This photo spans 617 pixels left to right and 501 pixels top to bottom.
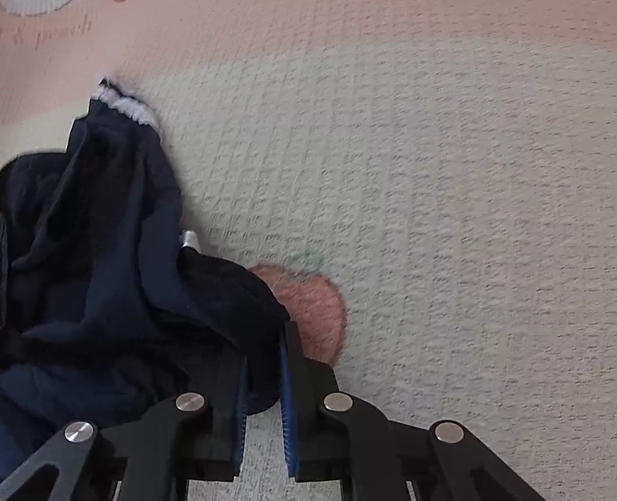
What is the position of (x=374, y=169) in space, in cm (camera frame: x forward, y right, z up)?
(13.2, 2.6, 3.1)

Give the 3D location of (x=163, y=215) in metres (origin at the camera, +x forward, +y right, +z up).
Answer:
(0.141, -0.060, 0.014)

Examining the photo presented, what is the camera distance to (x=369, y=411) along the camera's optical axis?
7.6 cm

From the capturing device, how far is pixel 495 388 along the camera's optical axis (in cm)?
9.5

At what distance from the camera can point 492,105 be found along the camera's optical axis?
0.398 feet

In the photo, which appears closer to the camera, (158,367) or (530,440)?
(530,440)

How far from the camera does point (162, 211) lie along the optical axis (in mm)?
143

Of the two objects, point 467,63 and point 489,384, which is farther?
point 467,63

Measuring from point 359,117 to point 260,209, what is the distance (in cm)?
5.7

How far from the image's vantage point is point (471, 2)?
5.43 inches

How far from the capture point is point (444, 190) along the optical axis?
12.0 cm

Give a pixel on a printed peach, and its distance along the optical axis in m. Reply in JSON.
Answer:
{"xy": [314, 305], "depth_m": 0.125}

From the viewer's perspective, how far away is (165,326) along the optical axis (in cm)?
12.5

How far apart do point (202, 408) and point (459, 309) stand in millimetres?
81

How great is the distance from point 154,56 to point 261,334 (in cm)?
22.6

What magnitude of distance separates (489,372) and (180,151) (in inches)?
6.80

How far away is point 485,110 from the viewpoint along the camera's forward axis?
0.400 feet

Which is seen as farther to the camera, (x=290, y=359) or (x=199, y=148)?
(x=199, y=148)
